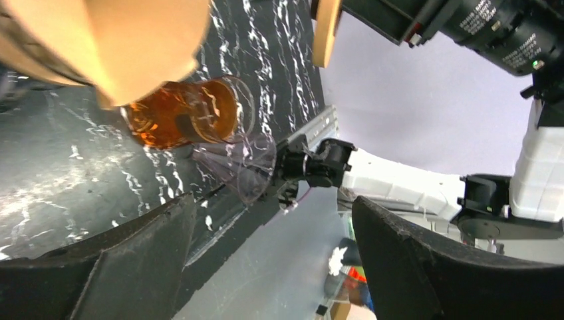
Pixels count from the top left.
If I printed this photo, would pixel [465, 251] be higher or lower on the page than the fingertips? Lower
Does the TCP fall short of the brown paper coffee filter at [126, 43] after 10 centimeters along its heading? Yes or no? No
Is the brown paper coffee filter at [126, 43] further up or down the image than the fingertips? Up
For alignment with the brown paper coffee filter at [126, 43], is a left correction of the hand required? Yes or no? Yes
